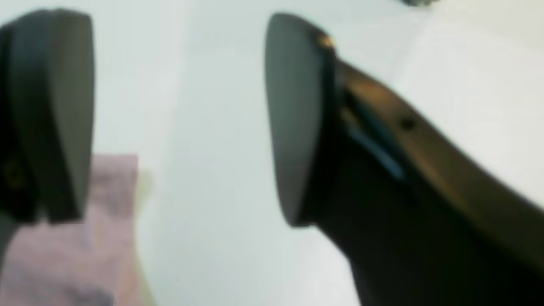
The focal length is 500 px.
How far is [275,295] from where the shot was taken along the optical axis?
0.263 metres

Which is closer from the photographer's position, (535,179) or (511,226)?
(511,226)

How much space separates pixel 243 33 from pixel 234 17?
13mm

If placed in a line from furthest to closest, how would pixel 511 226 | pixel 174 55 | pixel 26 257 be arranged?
pixel 174 55 > pixel 26 257 > pixel 511 226

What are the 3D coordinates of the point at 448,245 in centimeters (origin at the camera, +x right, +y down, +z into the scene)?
(2.2, 1.1, 7.1)

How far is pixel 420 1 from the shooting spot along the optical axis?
379 mm

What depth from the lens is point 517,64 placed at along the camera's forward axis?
0.393 metres

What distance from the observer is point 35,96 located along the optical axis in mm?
76

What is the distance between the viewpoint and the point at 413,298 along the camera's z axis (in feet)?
0.260

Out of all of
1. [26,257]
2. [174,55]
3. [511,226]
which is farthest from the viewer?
[174,55]

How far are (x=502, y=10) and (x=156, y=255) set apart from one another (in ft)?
1.077

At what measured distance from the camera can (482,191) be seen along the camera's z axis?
7.2cm

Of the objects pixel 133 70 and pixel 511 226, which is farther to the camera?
pixel 133 70

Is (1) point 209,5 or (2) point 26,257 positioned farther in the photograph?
(1) point 209,5

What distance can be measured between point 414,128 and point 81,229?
7.76 inches

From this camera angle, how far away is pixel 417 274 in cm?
7.8

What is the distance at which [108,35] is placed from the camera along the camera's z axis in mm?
284

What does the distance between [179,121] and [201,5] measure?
0.089 metres

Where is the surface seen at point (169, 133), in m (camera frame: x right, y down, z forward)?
(-0.058, -0.011, 0.274)

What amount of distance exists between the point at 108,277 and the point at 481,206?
20.2 centimetres

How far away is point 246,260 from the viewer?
263mm

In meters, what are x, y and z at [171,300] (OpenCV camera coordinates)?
(-0.049, 0.070, 0.243)

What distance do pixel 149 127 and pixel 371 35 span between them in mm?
173
